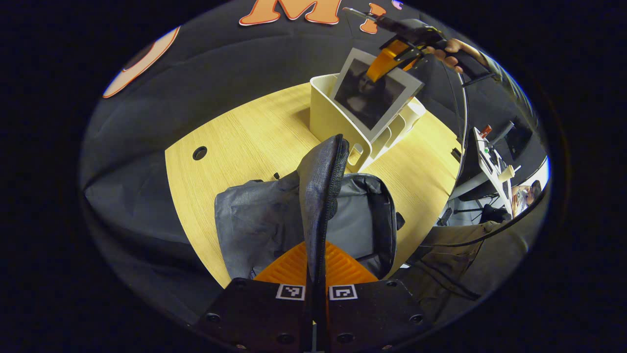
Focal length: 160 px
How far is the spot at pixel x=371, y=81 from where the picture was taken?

246 millimeters

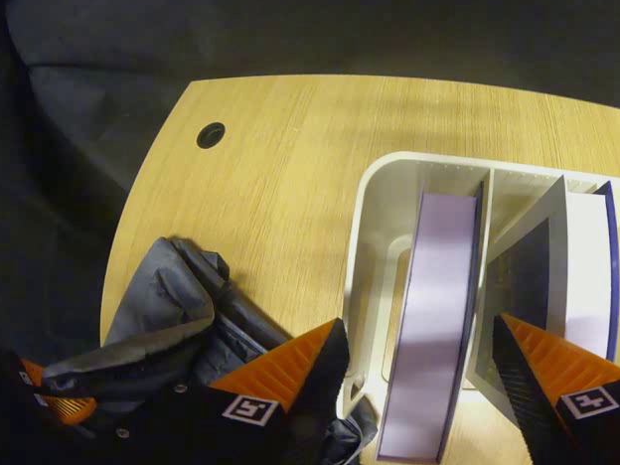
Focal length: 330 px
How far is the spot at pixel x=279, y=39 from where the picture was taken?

387 millimeters

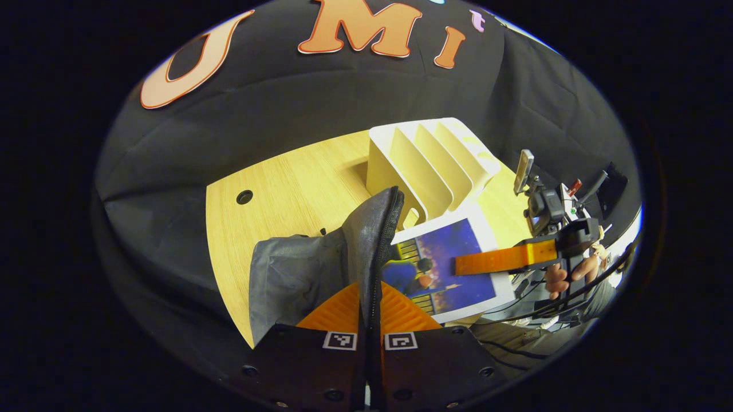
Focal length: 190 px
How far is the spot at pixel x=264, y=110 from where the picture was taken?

380 millimeters

